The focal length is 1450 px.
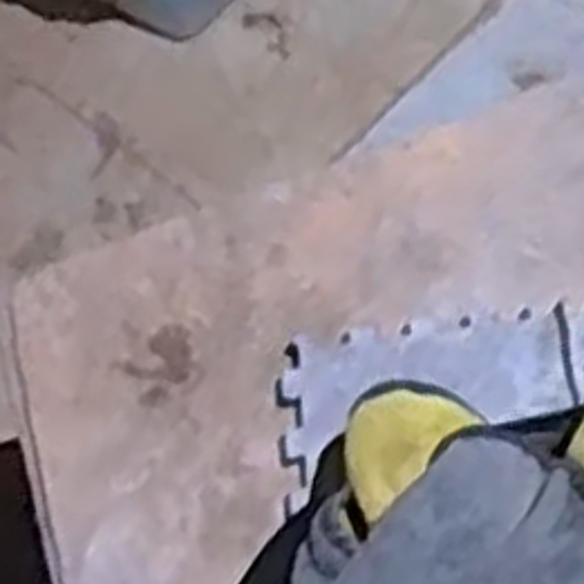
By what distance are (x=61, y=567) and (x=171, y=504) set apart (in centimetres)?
5.7

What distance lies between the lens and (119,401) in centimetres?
74.2

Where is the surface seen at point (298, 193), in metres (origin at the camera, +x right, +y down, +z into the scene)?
(0.004, -0.053, 0.775)

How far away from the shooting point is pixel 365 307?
739mm

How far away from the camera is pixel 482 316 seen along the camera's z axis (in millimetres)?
720

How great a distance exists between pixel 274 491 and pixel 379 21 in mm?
708

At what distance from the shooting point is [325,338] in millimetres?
721

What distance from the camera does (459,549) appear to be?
0.579 metres

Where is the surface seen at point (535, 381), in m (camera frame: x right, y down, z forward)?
(0.117, 0.043, 0.697)

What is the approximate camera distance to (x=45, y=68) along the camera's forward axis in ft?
4.393

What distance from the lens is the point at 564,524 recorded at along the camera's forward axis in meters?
0.573

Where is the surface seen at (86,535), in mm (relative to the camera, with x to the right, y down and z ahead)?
(-96, 115, 711)

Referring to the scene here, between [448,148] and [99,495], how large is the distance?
0.839 ft

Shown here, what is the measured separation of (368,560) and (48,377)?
24.0 cm

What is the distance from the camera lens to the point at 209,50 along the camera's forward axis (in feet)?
4.349

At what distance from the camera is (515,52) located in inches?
50.00
